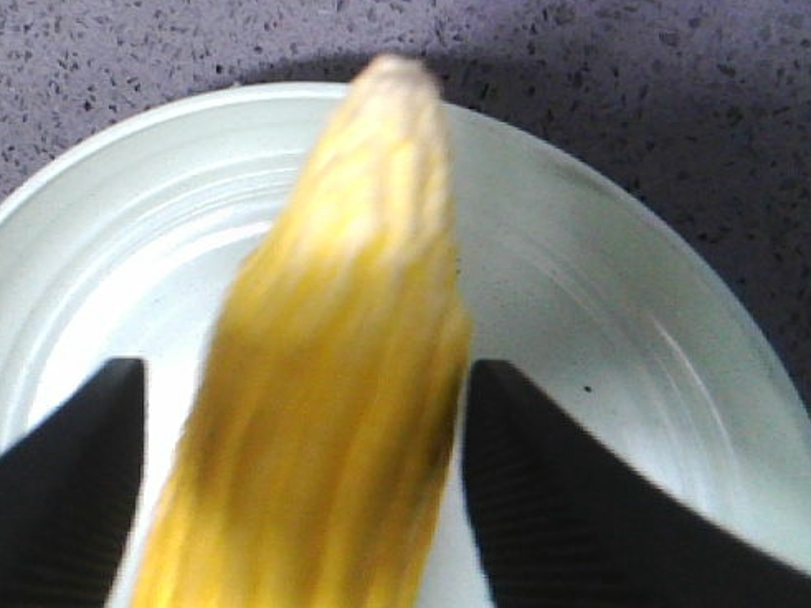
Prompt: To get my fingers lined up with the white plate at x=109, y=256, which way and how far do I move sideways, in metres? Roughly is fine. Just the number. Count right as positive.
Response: -0.05

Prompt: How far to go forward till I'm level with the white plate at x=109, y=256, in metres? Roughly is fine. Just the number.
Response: 0.08

